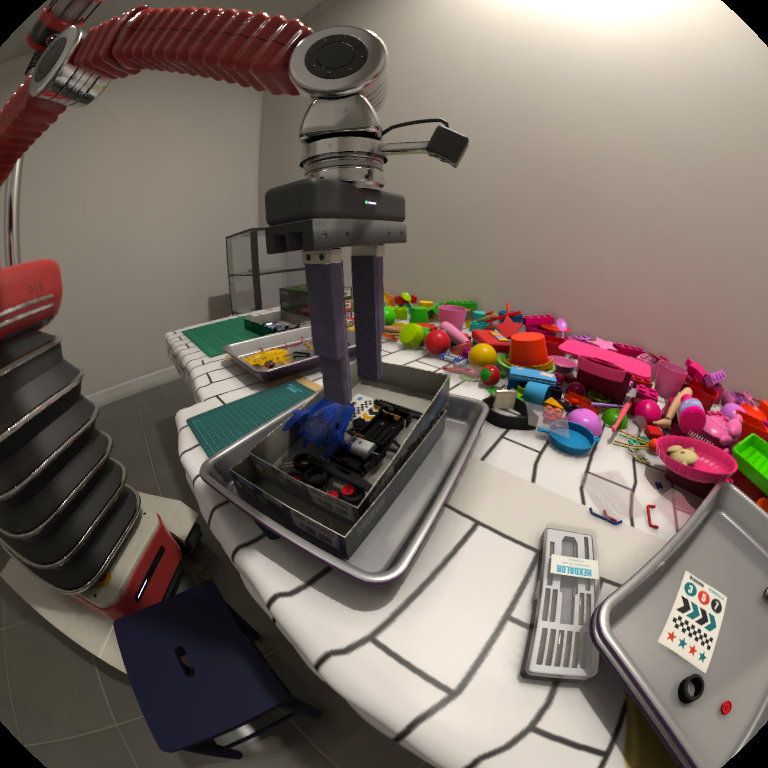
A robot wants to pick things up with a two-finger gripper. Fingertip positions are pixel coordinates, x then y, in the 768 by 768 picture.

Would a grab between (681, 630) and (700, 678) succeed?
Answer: No

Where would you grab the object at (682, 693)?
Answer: [[683, 666], [692, 713]]

